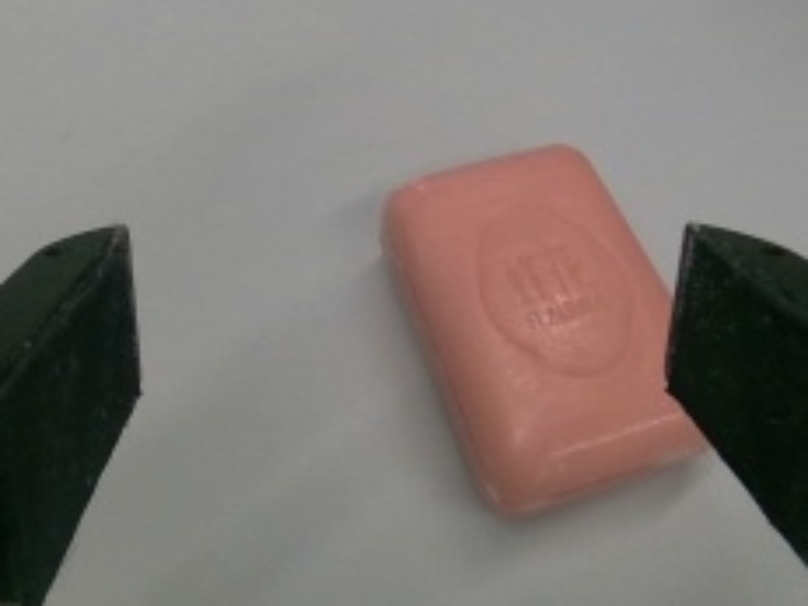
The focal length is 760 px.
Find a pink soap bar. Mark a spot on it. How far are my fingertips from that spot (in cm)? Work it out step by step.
Where the fingertips would meet: pixel (390, 278), depth ≈ 11.4 cm
Pink soap bar: pixel (529, 278), depth ≈ 16.5 cm
Forward = object depth − fingertip depth = 16.5 − 11.4 = 5.1 cm
Right of the fingertips ≈ 3.5 cm
Down from the fingertips ≈ 0.3 cm
Total distance = √(forward² + right² + down²) = √(5.1² + 3.5² + 0.3²) = 6.2 cm
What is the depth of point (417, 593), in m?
0.156
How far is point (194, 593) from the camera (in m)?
0.156
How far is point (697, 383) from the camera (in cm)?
9.3
